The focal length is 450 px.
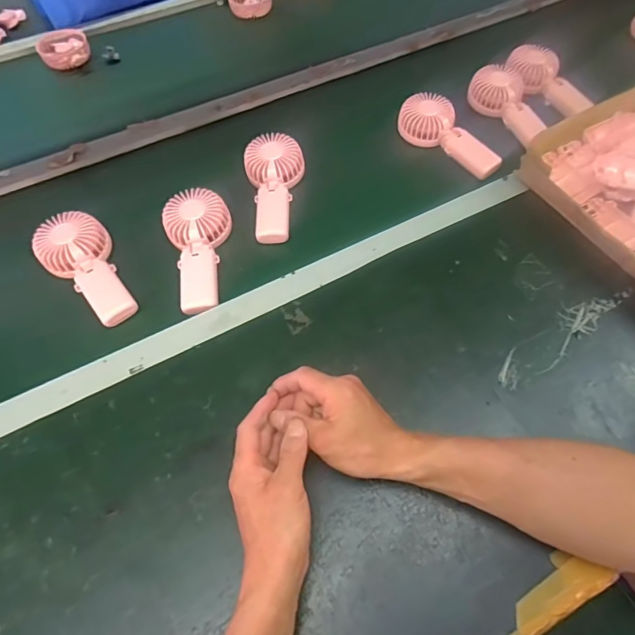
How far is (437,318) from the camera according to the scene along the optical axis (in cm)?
52.9

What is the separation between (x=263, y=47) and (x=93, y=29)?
1.086 feet

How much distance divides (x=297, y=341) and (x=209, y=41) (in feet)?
2.415

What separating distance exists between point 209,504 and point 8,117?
820mm

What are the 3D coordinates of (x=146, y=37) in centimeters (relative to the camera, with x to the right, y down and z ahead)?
(-33.7, -55.6, 88.7)

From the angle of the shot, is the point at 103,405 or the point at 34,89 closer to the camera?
the point at 103,405

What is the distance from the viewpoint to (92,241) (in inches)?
24.16

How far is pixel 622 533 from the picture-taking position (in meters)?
0.357

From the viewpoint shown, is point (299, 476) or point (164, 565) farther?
point (164, 565)

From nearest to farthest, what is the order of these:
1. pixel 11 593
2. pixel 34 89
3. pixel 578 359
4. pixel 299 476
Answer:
1. pixel 299 476
2. pixel 11 593
3. pixel 578 359
4. pixel 34 89

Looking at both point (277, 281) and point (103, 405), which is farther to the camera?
point (277, 281)

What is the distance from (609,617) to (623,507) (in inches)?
33.73

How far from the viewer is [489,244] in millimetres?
567

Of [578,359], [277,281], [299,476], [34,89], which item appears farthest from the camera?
[34,89]

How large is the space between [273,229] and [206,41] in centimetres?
55.8

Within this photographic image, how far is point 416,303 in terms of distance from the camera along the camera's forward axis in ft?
1.769

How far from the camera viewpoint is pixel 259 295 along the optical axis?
0.567m

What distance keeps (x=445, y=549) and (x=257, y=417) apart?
20.8cm

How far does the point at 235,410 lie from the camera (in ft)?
1.629

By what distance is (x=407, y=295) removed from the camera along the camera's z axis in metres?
0.545

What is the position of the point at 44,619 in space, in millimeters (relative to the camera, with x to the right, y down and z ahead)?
(-234, 259, 421)

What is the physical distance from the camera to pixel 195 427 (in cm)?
49.2

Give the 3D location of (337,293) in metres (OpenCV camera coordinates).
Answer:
(0.025, -0.031, 0.556)
